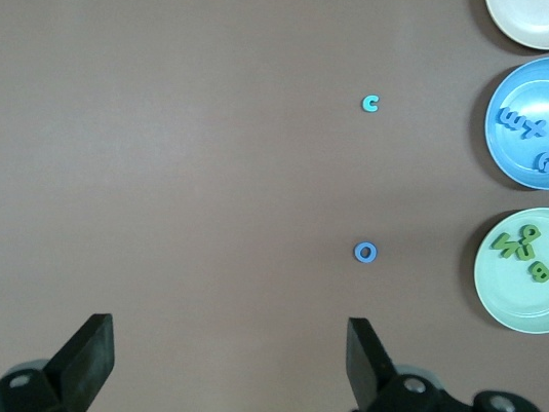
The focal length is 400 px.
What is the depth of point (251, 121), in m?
0.63
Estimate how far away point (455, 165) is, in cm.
62.7
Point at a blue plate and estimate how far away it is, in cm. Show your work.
Position in the image: (534, 110)
Opposite edges: (533, 61), (533, 187)
Size in pixels = 187 - 61 = 126 px
True size ≈ 19.0 cm
Depth = focal length · true size / size in pixels = 400 · 19.0 / 126 = 60.3 cm
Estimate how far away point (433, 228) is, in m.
0.64
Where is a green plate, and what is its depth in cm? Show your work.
Position in the image: (530, 292)
Opposite edges: (527, 210), (527, 332)
Size in pixels = 332 - 210 = 122 px
True size ≈ 19.4 cm
Depth = focal length · true size / size in pixels = 400 · 19.4 / 122 = 63.6 cm
